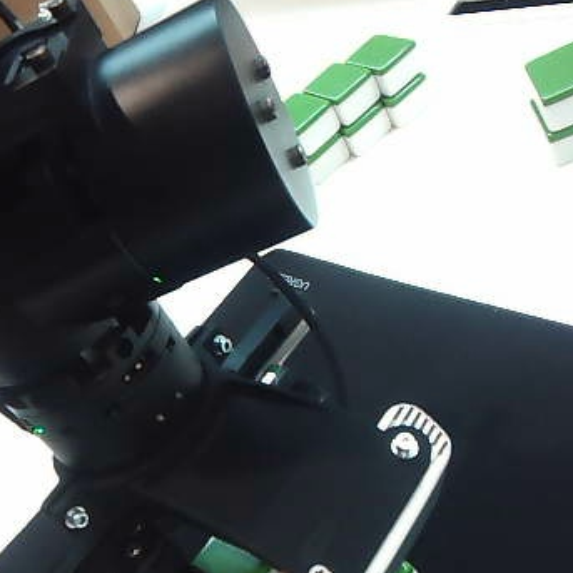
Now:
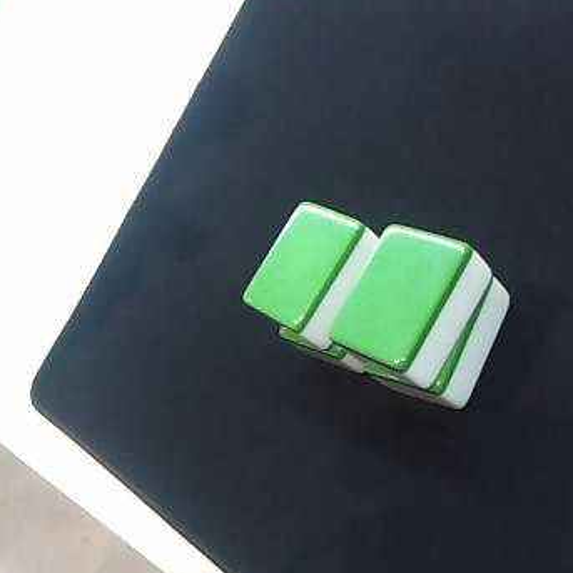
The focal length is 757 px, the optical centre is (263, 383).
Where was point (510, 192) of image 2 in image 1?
[446, 510]
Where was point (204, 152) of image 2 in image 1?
hidden
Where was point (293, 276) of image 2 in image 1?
hidden
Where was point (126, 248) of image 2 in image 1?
hidden
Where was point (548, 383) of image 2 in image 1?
out of view
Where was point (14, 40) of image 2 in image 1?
hidden
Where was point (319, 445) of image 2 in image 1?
out of view
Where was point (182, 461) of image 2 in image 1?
out of view
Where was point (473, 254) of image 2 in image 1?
out of view
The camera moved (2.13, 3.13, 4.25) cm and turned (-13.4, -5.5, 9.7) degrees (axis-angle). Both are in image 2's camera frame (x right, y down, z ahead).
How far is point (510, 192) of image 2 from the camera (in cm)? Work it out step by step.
Match in image 1: (446, 510)
Lens distortion: small
Corrected for the turn = (446, 510) rotated by (13.4, 5.5, -9.7) degrees = (528, 294)
Disparity in y = 294 - 192 = 102 px
Pixels from centre = 294 - 383 = -89 px
Depth = (focal length * move down - pixels from centre * move ahead) / disparity = (757 * 3.13 - (-89) * 4.25) / 102 = (2369.41 - (-378.25)) / 102 = 2747.66 / 102 = 26.9 cm
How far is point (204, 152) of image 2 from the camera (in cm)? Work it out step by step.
Match in image 1: hidden, so can't triangulate
Depth by eye ~ 40.2 cm
